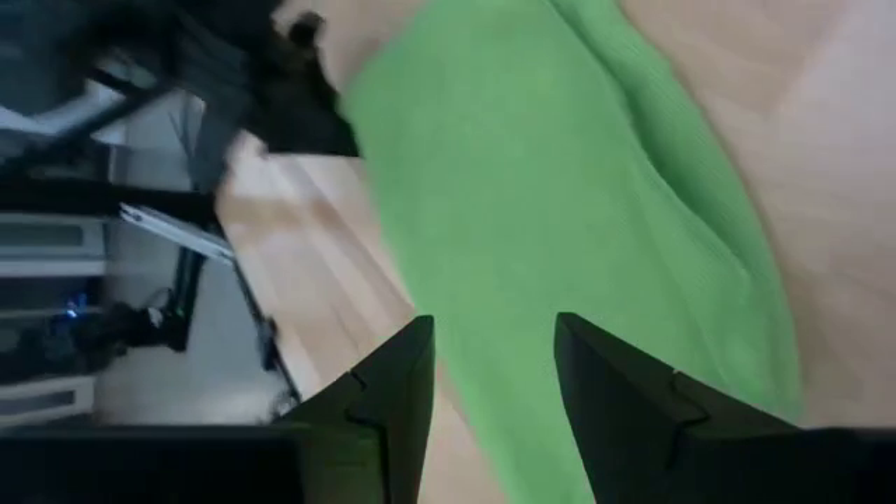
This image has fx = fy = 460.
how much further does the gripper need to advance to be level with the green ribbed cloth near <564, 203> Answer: 12.3 cm
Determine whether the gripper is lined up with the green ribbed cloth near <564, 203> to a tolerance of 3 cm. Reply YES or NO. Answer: NO
